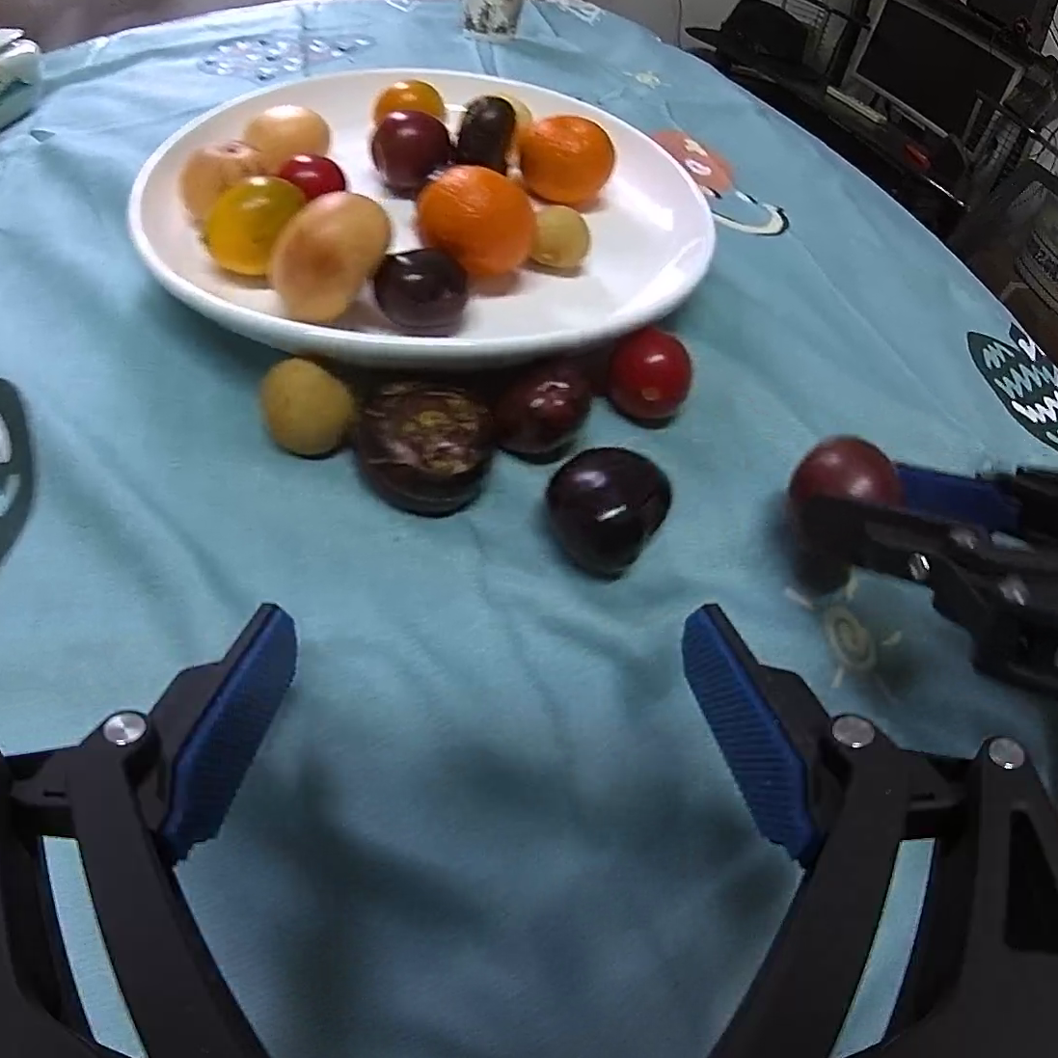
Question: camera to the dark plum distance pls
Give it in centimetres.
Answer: approximately 14.6cm

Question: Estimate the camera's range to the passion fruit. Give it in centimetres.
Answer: approximately 15.9cm

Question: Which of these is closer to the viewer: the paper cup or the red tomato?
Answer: the red tomato

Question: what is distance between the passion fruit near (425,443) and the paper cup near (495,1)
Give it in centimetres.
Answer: approximately 52.4cm

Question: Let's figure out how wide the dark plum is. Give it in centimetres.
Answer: approximately 3.0cm

